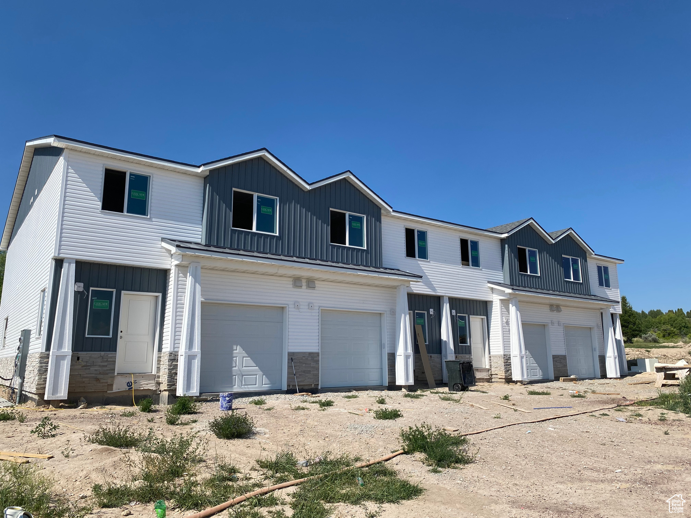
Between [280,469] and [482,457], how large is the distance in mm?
3317

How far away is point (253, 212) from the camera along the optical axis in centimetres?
1630

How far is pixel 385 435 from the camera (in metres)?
9.64

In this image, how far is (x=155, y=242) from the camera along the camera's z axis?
14523 millimetres

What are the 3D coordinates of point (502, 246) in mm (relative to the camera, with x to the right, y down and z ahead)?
(7652, -599, 24062)

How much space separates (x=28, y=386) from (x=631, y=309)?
6235 centimetres

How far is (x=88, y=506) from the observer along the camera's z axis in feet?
18.3

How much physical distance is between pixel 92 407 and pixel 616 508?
12030 mm

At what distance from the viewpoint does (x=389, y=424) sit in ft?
35.2

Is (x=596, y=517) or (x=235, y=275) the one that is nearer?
(x=596, y=517)

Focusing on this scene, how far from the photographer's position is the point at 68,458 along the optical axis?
7.43m

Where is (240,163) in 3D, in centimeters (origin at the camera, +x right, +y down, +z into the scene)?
(-342, -313, 1614)

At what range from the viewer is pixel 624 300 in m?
60.5

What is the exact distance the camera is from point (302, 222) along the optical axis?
56.5 feet

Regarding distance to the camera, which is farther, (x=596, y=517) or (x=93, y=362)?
(x=93, y=362)

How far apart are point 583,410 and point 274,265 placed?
954 centimetres

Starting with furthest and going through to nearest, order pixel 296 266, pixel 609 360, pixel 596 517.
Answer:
pixel 609 360 → pixel 296 266 → pixel 596 517

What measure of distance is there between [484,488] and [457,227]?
16466 mm

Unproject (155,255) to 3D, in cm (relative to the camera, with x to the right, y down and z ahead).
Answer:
(-555, -10, 1446)

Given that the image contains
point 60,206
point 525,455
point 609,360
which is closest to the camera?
point 525,455

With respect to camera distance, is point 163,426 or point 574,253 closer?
point 163,426

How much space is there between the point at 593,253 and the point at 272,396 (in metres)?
21.5

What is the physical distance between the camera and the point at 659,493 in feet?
20.7
